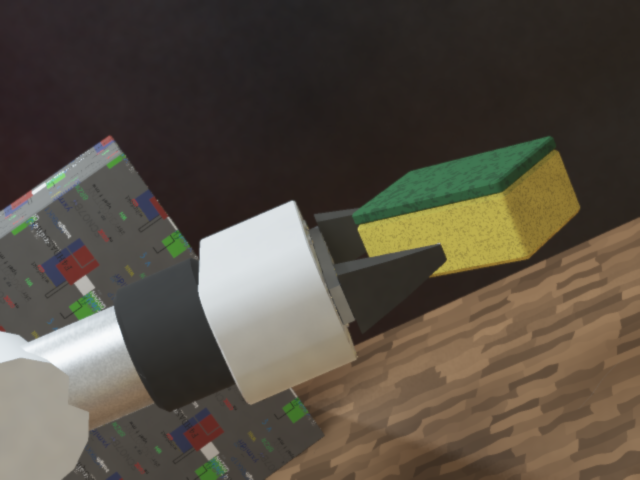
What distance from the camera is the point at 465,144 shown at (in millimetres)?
1103

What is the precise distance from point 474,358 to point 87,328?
258mm

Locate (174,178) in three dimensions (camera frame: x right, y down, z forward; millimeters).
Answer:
(-116, -49, 1154)

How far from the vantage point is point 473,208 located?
25.30 inches

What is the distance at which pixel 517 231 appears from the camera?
0.635m

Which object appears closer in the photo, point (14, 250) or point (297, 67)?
point (14, 250)

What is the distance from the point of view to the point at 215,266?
0.655 m

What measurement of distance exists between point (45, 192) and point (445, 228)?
0.260 m

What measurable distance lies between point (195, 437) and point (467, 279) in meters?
0.384

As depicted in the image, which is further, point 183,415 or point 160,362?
point 183,415

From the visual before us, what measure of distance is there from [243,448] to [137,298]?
0.210 meters

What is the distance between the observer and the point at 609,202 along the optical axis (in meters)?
1.108

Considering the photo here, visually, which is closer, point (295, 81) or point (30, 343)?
point (30, 343)

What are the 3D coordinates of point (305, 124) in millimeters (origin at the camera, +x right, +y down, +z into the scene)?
(-11, -89, 1115)

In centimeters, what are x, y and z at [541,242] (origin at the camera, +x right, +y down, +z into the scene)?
(9.9, 0.1, 64.6)

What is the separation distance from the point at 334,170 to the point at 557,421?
43.9cm

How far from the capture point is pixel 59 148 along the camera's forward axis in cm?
115.7

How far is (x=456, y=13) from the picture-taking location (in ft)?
3.460

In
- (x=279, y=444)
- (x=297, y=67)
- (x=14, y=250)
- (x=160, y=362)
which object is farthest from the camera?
(x=297, y=67)

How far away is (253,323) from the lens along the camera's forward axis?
611mm

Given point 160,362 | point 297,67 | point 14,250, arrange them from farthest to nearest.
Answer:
point 297,67 → point 14,250 → point 160,362

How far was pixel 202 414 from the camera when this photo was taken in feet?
2.735
